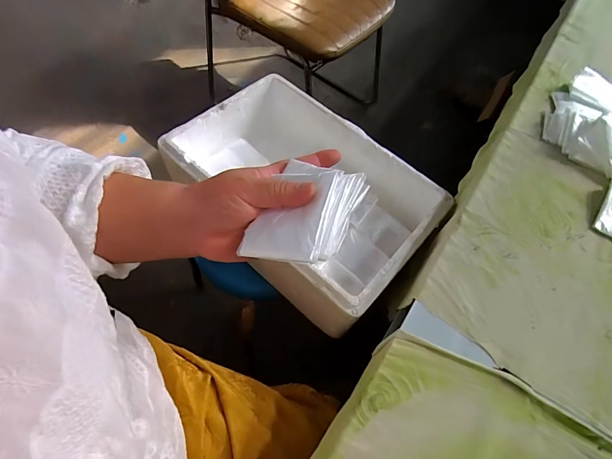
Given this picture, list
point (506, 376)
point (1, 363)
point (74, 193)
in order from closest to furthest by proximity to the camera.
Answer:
point (1, 363), point (74, 193), point (506, 376)

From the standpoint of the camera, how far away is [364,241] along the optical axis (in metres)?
0.591

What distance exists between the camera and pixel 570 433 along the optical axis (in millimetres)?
332

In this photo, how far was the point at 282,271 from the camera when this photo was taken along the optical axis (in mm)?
519

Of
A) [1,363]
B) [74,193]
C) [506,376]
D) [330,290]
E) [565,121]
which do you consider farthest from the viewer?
[565,121]

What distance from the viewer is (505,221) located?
1.495 ft

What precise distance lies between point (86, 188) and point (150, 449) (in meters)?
0.224

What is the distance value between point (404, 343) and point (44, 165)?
38.5 cm

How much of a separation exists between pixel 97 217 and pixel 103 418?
0.538ft

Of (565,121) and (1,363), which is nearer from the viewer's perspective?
(1,363)

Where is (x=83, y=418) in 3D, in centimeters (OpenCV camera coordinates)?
(-12.4, 10.5, 19.2)

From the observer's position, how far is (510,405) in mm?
341

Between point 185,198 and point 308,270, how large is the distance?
0.657ft

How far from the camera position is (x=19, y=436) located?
16.3 centimetres

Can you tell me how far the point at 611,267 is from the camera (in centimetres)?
42.7

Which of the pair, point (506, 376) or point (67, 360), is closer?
point (67, 360)

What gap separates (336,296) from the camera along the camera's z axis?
448 mm

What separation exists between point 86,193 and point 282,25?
2.931 feet

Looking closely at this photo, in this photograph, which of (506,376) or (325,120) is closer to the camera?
(506,376)

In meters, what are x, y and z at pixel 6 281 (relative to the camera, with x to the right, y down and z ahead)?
(-0.152, 0.026, 0.175)

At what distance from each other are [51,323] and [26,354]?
0.064ft

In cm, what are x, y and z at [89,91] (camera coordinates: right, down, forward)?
(-106.7, -67.8, 170.0)

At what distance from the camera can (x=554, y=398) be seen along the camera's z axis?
0.349 metres
